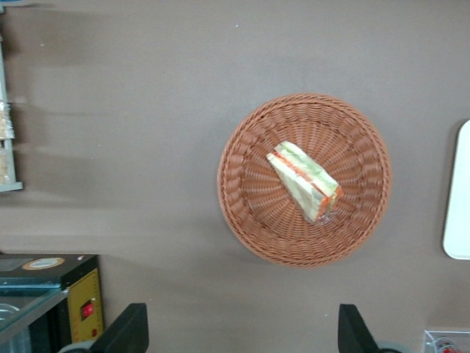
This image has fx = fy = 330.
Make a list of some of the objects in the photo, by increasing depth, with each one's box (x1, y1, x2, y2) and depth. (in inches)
wrapped sandwich: [267, 141, 343, 223], 19.3 in
light gray rack: [0, 46, 23, 192], 22.6 in
round wicker basket: [217, 94, 391, 267], 23.4 in

